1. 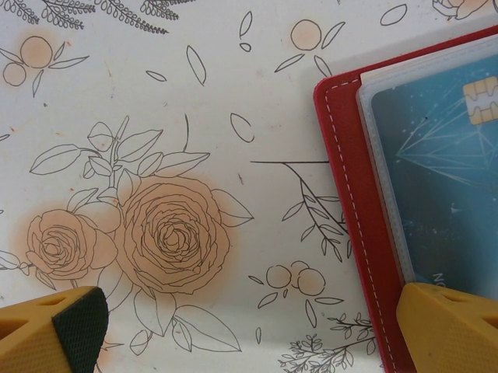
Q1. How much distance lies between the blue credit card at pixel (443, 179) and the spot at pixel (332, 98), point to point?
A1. 3.9 cm

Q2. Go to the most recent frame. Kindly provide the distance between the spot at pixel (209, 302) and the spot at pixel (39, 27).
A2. 10.9 cm

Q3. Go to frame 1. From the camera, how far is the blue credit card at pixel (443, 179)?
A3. 8.6 cm

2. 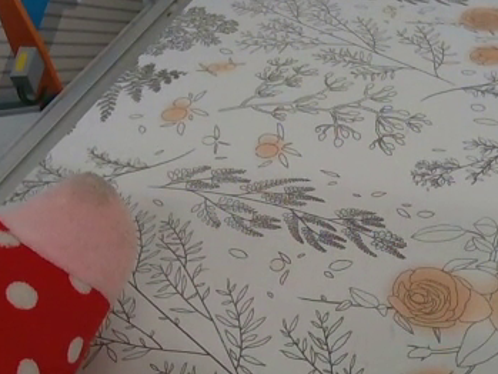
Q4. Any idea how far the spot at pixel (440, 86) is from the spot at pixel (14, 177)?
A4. 21.8 cm

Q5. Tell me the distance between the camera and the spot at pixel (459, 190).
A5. 22.7 cm

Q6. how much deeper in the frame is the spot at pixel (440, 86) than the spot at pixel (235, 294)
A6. 7.8 cm

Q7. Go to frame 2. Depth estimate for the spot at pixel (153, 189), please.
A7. 25.2 cm

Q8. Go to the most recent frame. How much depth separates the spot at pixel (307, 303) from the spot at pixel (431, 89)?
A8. 8.5 cm

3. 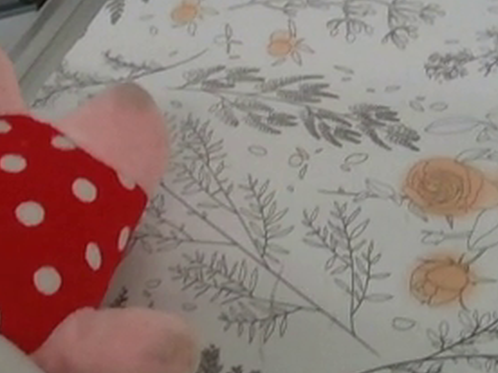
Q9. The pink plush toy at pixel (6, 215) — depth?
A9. 20.6 cm

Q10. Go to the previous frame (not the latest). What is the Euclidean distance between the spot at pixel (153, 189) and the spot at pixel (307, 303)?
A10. 9.3 cm

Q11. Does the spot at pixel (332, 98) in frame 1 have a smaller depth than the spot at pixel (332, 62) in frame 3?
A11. Yes

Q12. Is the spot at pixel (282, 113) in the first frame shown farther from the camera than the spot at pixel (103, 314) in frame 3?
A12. No

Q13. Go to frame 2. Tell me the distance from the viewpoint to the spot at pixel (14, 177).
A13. 29.2 cm

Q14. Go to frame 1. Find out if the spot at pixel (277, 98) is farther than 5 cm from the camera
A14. Yes

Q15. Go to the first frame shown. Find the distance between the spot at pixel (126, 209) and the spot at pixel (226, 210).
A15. 3.5 cm

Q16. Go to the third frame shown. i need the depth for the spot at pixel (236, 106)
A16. 30.6 cm

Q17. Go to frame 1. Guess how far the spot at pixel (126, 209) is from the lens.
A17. 10.5 cm

